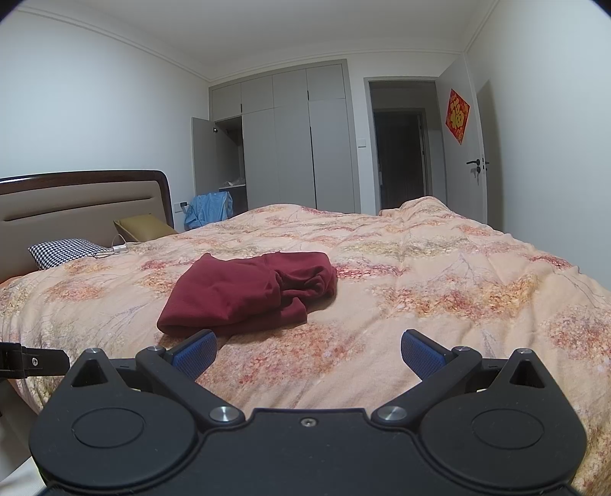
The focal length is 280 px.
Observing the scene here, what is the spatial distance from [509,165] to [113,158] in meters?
3.43

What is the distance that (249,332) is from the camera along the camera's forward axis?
37.2 centimetres

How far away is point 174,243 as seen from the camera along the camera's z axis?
1.14 m

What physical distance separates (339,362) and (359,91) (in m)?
3.23

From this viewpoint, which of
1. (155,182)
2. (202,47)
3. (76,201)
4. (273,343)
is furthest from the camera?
(202,47)

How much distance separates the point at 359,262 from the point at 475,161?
2127mm

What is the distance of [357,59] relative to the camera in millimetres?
2646

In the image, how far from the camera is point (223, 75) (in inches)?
118.25

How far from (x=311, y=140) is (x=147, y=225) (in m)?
2.00

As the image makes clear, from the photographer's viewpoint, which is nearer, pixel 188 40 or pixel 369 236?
pixel 369 236

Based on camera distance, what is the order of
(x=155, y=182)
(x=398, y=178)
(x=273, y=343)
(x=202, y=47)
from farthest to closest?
1. (x=398, y=178)
2. (x=202, y=47)
3. (x=155, y=182)
4. (x=273, y=343)

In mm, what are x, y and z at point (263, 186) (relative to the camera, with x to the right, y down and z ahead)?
(-539, -898, 3244)

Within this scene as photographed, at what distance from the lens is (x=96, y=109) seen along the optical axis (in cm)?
156.0

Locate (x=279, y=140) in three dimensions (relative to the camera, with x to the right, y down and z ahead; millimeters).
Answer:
(-340, -1402, 3067)

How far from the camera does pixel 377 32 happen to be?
2.39 meters

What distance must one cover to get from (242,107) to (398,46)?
203.7cm

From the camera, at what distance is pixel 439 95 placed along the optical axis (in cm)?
250.1

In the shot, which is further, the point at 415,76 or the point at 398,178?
the point at 398,178

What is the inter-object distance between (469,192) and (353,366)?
2575mm

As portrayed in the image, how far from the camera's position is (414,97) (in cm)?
346.1

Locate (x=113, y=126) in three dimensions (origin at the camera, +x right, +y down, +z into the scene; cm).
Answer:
(-165.4, -116.0, 179.2)

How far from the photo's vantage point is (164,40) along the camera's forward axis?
2.07 m

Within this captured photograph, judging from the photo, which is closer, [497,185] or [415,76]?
[497,185]
